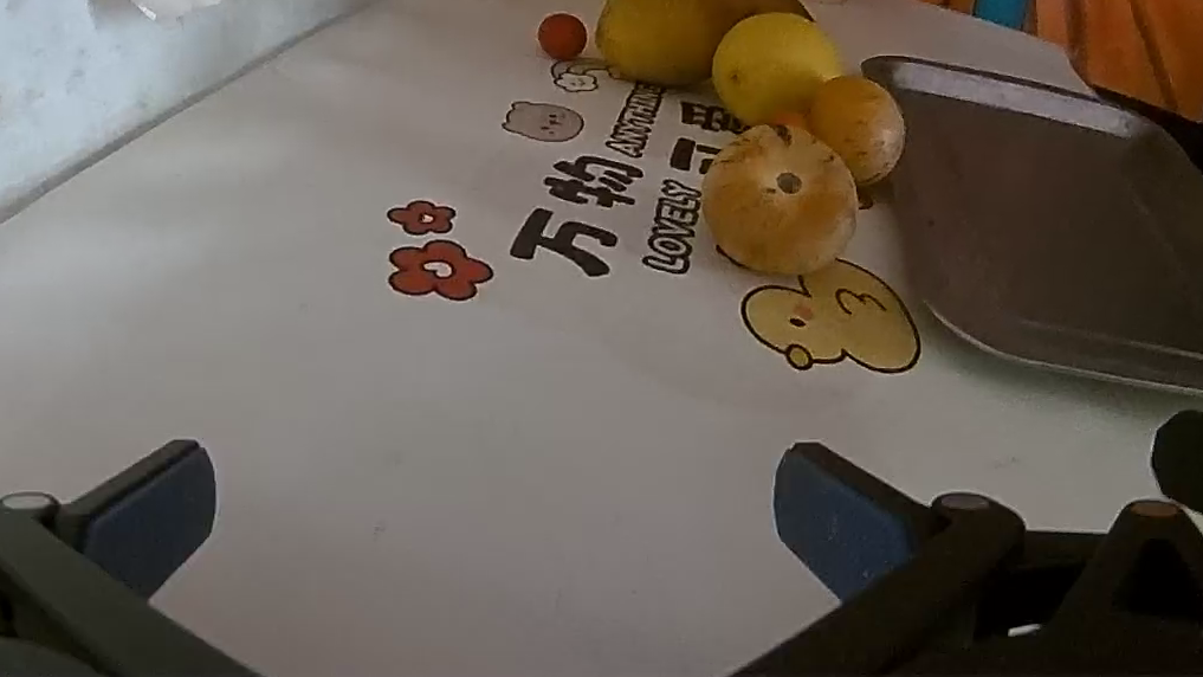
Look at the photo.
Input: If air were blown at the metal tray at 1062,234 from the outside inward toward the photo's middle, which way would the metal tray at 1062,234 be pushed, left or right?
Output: Left
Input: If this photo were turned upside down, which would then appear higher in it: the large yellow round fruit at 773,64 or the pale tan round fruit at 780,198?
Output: The pale tan round fruit
